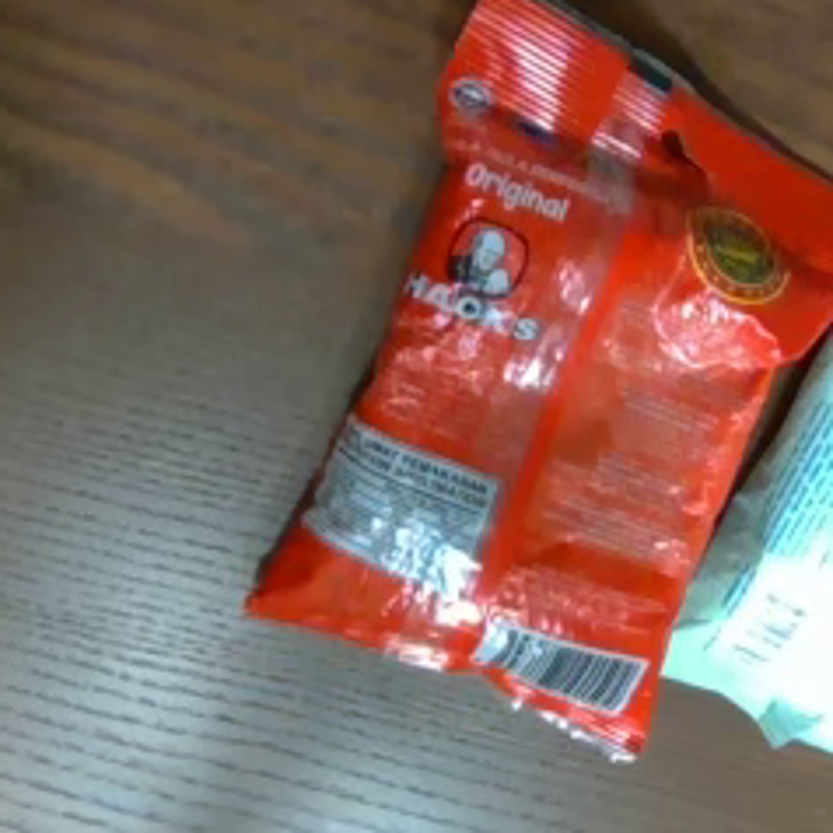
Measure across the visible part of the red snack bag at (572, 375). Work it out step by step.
Real span ≈ 15.2 cm
Opposite edges: (457, 669), (687, 83)
Apparent span = sqrt((687 - 457)^2 + (669 - 83)^2) = 630 px
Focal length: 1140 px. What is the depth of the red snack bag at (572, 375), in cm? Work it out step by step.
Depth = focal length * real span / apparent span = 1140 * 15.2 / 630 = 27.5 cm
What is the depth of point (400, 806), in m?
0.324
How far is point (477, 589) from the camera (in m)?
0.275
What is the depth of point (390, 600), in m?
0.278
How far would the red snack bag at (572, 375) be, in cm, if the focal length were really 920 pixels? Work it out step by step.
Depth = focal length * real span / apparent span = 920 * 15.2 / 630 = 22.2 cm
